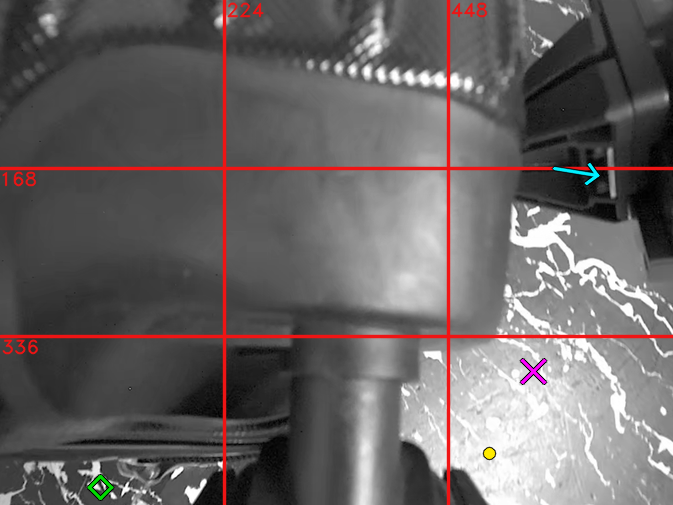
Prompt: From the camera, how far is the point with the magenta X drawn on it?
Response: 10.8 inches.

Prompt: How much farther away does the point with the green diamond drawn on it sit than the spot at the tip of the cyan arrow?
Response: 3.1 inches, approximately.

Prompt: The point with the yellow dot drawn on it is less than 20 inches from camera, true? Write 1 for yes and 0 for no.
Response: 1

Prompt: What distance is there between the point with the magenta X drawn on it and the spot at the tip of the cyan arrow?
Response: Around 6.1 inches, point to point.

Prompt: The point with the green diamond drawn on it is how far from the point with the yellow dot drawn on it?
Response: Close to 8.3 inches.

